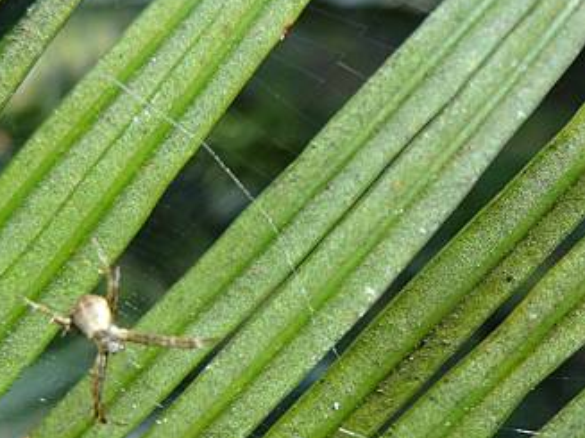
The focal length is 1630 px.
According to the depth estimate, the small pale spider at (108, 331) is thirteen centimetres from the camera.
